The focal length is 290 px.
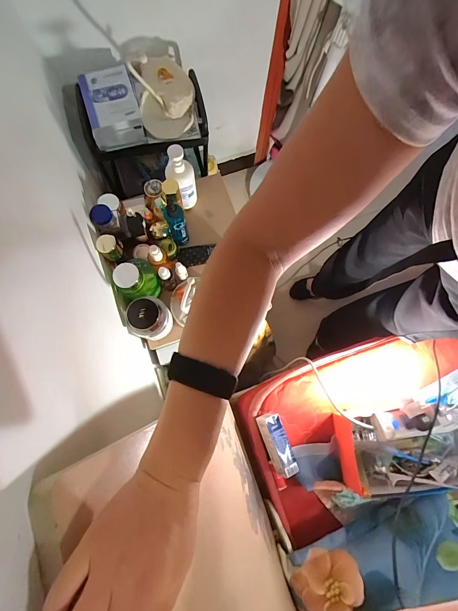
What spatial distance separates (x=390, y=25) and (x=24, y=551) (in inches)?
16.03

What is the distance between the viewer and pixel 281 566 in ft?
1.97

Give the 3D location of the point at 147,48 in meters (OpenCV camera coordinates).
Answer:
(-0.212, -0.674, 0.758)

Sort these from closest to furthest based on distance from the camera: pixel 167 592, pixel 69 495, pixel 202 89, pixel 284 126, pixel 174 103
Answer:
pixel 167 592 → pixel 69 495 → pixel 174 103 → pixel 202 89 → pixel 284 126

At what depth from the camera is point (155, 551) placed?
20.5 cm

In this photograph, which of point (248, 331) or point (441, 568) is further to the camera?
point (441, 568)

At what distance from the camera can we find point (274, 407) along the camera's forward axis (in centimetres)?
72.0

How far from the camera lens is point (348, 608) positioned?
21.38 inches

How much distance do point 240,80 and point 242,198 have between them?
1.676 ft

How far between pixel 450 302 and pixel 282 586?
2.144 ft

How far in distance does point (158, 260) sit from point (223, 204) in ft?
0.98

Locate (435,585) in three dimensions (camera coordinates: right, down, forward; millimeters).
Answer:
(407, 551, 571)

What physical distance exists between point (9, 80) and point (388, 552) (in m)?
1.18

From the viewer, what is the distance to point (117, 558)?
195 millimetres

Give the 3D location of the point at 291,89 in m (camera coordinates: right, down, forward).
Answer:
(0.213, -0.738, 0.991)

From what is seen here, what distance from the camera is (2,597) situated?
0.19m

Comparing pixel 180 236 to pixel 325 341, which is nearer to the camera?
pixel 180 236

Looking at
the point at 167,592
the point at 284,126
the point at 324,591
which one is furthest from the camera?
the point at 284,126

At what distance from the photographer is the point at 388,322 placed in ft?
2.60

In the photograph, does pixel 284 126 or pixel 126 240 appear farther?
pixel 284 126

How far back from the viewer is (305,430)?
70.8 cm

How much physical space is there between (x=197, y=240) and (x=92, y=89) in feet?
1.44

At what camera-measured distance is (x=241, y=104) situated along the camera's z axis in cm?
104.6
